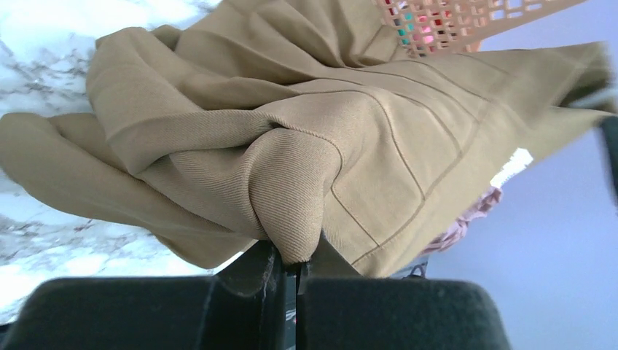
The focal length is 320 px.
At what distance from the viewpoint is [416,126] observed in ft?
0.753

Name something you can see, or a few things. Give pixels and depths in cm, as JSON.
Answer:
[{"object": "skirt", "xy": [291, 182], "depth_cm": 10.5}]

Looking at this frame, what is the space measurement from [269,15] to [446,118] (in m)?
0.210

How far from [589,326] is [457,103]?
67.2 centimetres

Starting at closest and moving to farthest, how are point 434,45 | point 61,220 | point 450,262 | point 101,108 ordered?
point 101,108
point 61,220
point 434,45
point 450,262

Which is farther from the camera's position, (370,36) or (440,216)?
(370,36)

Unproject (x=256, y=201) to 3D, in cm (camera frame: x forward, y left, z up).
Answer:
(10.4, 1.8, -0.7)

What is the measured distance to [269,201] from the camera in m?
0.102

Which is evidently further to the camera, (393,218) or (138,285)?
(393,218)

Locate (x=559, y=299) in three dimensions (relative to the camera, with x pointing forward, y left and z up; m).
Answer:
(0.659, -0.523, -0.255)

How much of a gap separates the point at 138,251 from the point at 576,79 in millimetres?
430

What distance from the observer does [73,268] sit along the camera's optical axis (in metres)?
0.267

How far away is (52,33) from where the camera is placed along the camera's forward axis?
229 mm

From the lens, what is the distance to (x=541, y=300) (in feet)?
2.230

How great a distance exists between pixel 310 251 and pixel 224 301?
0.057 metres

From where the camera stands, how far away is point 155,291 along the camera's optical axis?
32 millimetres

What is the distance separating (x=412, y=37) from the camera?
0.516 meters

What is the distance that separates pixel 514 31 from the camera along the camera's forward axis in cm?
75.5
